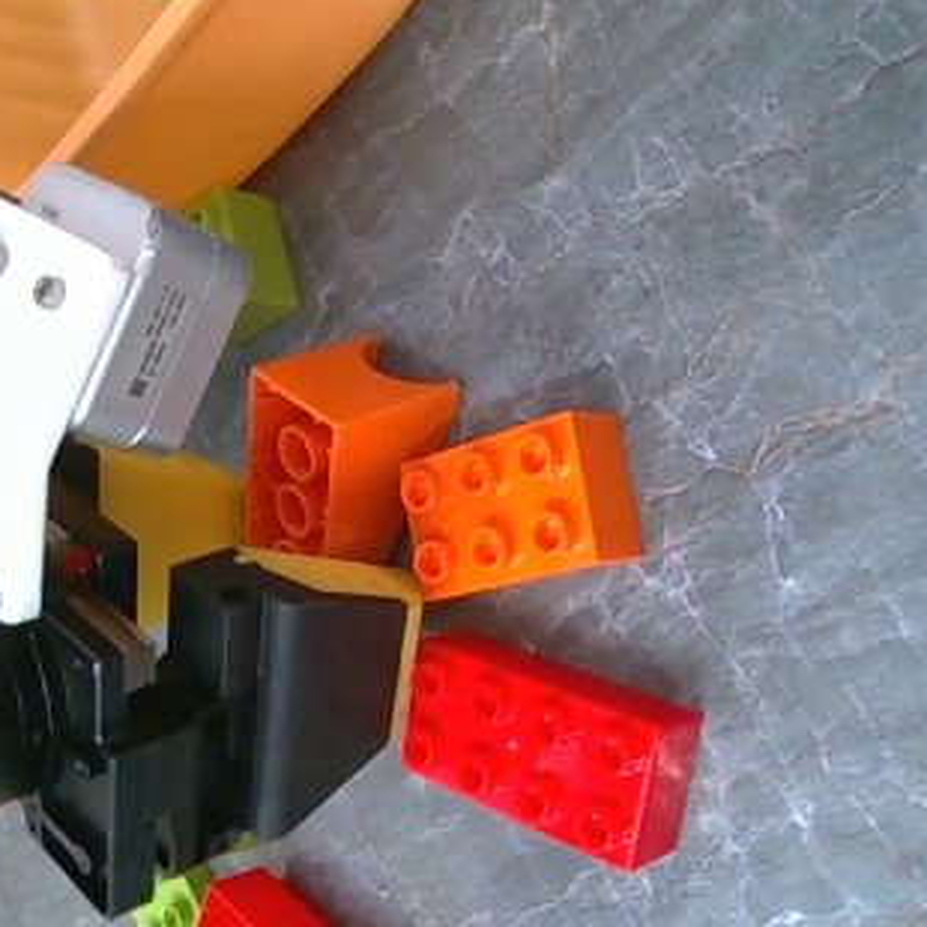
- If the gripper fingers can only open to 0.02 m, is the orange lego at 524,503 narrow enough to fit between them?
- No.
- Is the red plastic brick at 584,758 narrow enough to go between the gripper's fingers at their full opening of 0.02 m?
- No.
- On the screen, which way vertically is the orange lego at 524,503 from the red plastic brick at 584,758? Up or down?
- Up.
